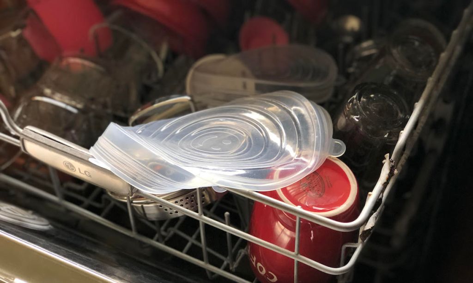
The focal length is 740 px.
<question>What length does the clear silicone stretch lid at [222, 145] have, in centimeters? Use a full sentence.</question>
<answer>The actual length of the clear silicone stretch lid at [222, 145] is close to 19.0cm.</answer>
<question>What depth would a depth sensor at the camera report for the clear silicone stretch lid at [222, 145], in centimeters? Use a full sentence.</question>
<answer>The estimated depth of the clear silicone stretch lid at [222, 145] from the camera is 60.1cm.</answer>
